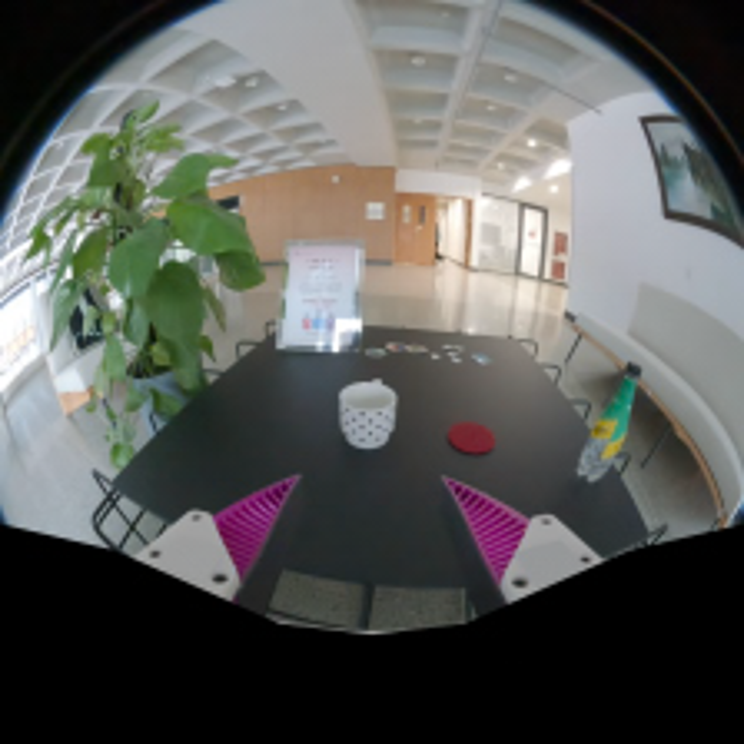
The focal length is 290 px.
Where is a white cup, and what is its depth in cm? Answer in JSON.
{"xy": [367, 413], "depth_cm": 42.7}
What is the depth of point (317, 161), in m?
5.60
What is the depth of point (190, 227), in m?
0.51
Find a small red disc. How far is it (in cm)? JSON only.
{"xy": [469, 436], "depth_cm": 48.9}
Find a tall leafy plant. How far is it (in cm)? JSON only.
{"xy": [141, 267], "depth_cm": 37.2}
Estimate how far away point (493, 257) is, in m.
6.46
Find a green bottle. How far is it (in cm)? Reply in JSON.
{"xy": [609, 423], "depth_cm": 32.3}
